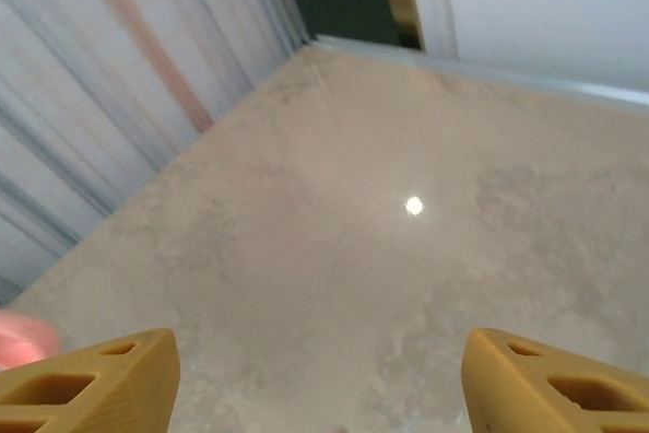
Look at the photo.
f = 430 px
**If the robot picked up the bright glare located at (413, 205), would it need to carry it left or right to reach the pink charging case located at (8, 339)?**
left

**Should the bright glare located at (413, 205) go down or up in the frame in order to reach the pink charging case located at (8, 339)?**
down

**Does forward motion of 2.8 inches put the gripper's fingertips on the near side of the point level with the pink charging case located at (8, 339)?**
no

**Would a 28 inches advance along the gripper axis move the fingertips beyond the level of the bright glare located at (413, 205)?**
yes

